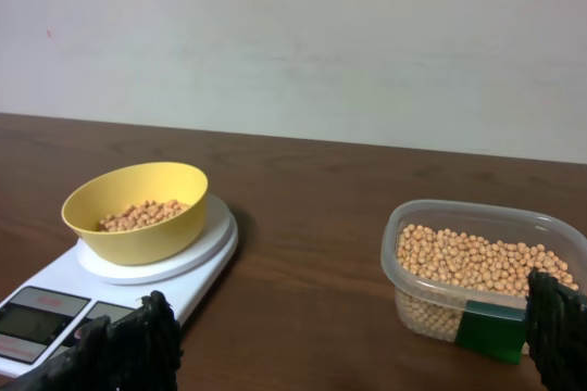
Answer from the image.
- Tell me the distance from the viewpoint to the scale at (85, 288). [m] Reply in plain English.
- The image puts the scale at (85, 288) at a depth of 0.30 meters.
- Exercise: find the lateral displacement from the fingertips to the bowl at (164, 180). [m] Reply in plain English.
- The lateral move that lines the hand up with the bowl at (164, 180) is 0.18 meters left.
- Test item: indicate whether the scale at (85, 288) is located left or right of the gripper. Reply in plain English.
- Horizontally, the scale at (85, 288) is offset from the gripper to the left.
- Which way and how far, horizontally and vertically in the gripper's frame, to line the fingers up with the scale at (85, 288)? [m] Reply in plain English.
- Aligning the claw with the scale at (85, 288) in the gripper frame takes 0.22 meters left and 0.13 meters down.
